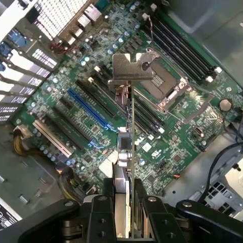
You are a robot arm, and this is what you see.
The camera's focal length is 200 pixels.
How far is the surface at x=34, y=52 from where the picture was taken? Tell me briefly.
=> Maybe 9.8 in.
How much further from the camera does the motherboard @ x=184, y=147 appear to be than the gpu @ x=125, y=147? Tell me briefly.
=> Roughly 8.3 in farther from the camera.
How far away from the viewer does the CPU socket @ x=169, y=83 sit? Answer in a sentence.
=> I'd estimate 13.6 in.
